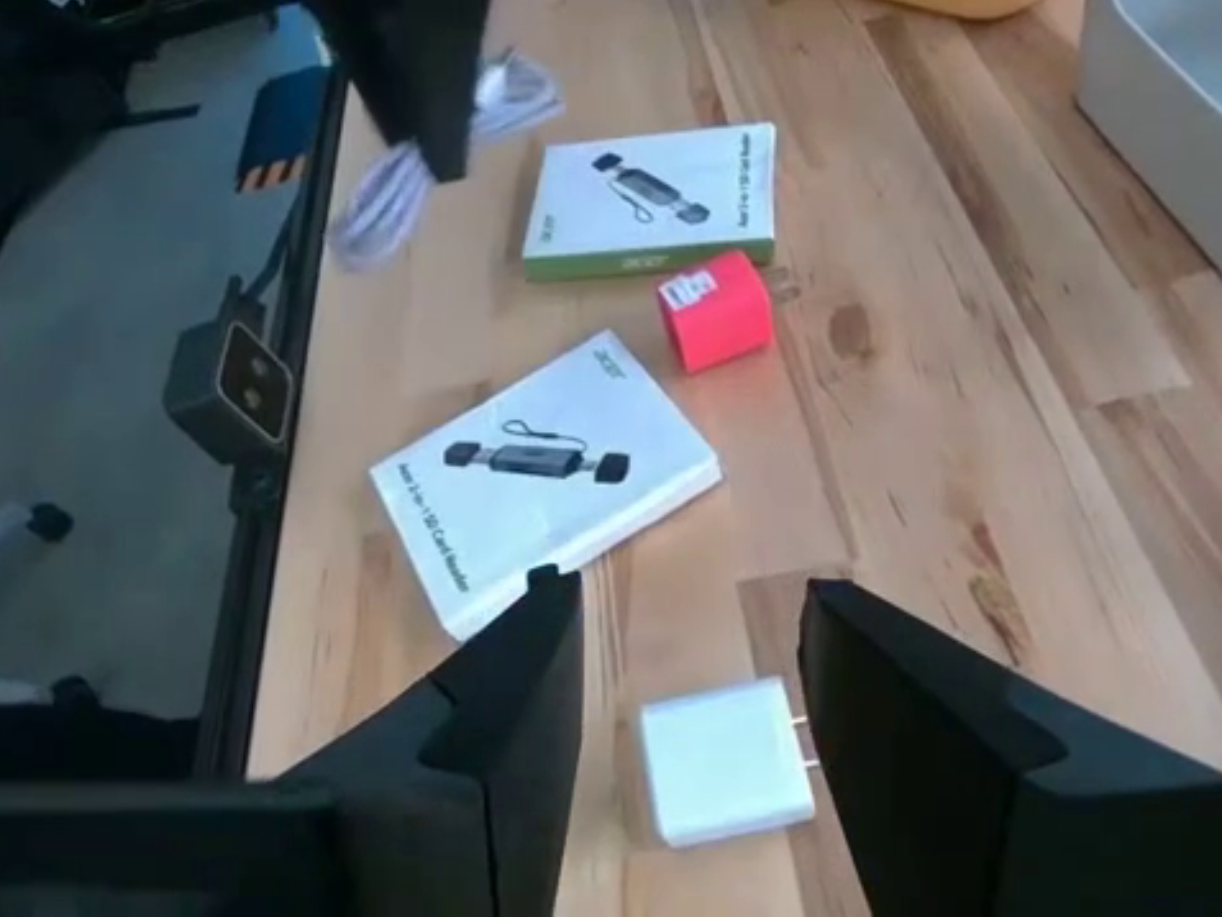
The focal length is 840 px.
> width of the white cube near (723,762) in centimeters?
4.3 centimeters
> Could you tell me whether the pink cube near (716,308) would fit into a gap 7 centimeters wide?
yes
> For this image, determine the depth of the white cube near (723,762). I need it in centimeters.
23.5 centimeters
